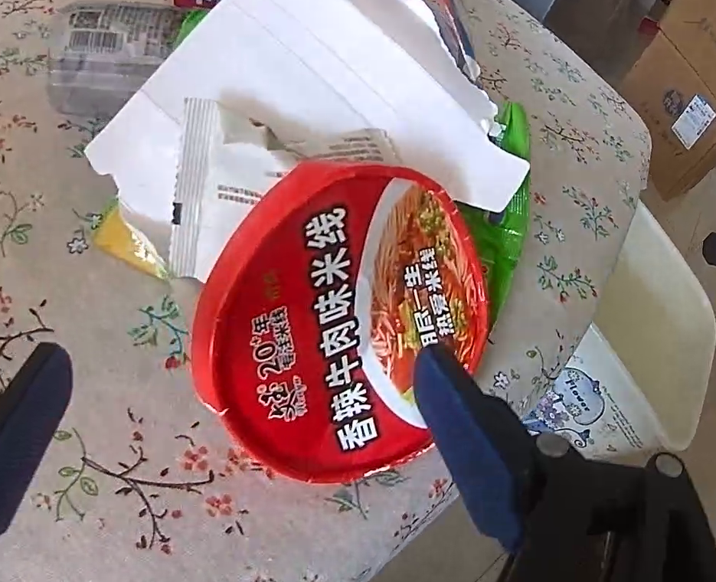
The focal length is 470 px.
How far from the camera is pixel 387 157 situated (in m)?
0.179

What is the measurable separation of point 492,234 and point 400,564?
0.418 meters

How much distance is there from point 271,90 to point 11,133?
142mm

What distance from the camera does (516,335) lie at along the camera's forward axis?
0.240 meters

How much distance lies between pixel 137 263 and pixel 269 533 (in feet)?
0.398

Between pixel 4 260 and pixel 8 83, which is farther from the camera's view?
pixel 8 83

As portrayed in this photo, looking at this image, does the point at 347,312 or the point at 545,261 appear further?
the point at 545,261

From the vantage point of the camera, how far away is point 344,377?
16.7 cm

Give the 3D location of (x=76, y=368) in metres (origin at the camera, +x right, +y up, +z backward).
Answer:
(-0.104, -0.033, -0.155)

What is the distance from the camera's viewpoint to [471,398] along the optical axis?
0.095 m

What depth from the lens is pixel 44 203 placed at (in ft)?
0.575

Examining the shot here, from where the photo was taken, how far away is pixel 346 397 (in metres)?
0.168

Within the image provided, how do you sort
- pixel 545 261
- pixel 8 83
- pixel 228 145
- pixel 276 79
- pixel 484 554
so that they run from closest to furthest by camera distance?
1. pixel 228 145
2. pixel 276 79
3. pixel 8 83
4. pixel 545 261
5. pixel 484 554

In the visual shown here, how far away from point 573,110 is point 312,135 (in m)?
0.332

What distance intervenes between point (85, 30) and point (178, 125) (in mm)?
72

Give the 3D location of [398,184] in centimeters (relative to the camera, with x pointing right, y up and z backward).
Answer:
(1.5, 3.7, -16.2)

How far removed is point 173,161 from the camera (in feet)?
0.525

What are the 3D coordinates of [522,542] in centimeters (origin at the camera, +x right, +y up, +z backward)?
(2.7, -3.8, -6.2)

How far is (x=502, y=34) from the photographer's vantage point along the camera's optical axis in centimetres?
41.8

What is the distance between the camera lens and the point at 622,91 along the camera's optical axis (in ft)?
3.516

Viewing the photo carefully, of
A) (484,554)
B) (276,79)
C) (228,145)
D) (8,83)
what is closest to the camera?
(228,145)

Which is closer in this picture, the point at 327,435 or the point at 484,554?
the point at 327,435

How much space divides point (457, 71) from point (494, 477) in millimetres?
180
